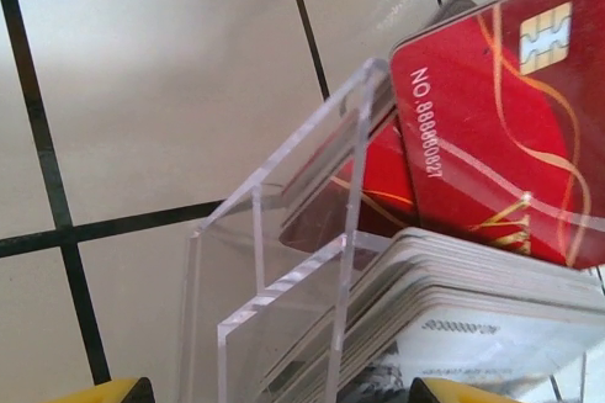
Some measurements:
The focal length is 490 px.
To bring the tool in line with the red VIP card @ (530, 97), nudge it right.
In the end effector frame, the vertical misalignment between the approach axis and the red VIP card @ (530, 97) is 0.054 m up.
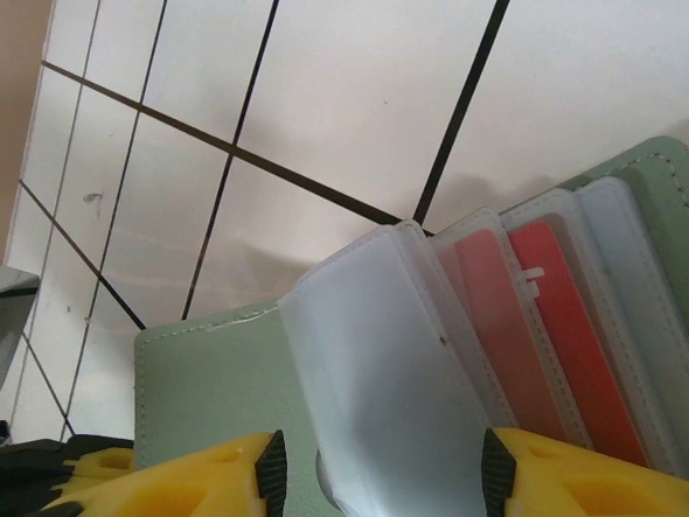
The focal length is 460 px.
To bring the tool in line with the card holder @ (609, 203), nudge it right.
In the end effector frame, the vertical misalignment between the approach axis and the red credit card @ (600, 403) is 0.010 m up.
